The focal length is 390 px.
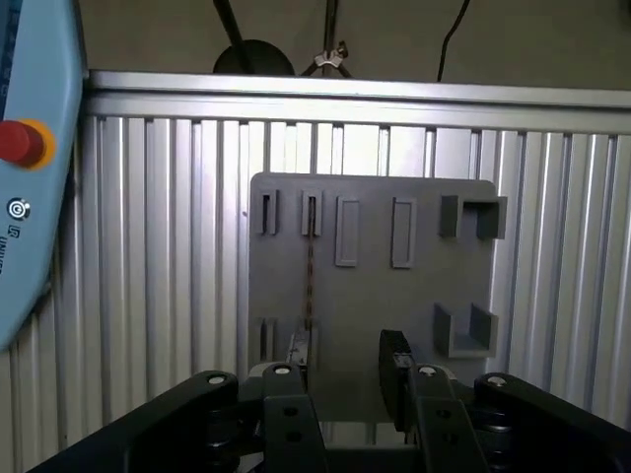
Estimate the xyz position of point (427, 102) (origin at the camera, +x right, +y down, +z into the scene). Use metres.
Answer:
(0.094, -0.116, 0.328)

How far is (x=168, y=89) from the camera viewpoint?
12.64 inches

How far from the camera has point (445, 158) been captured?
331 mm

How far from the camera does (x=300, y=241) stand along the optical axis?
1.073 feet

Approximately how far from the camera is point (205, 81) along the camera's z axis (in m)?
0.320

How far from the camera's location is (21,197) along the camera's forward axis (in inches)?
11.39

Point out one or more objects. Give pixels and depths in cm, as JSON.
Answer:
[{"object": "tray", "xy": [375, 297], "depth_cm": 33.3}]

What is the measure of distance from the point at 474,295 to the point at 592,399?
15.1 cm

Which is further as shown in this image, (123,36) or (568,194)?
(123,36)

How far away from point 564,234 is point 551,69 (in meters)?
0.989

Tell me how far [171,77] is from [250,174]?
0.103 metres

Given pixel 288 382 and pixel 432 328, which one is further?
pixel 432 328

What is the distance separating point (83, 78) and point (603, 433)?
354mm

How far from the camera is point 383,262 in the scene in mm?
330

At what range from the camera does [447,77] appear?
1.076m

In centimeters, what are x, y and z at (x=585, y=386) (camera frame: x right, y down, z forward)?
(24.4, 13.3, 35.0)

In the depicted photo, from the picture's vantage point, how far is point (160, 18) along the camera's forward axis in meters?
1.046

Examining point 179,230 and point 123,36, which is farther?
point 123,36
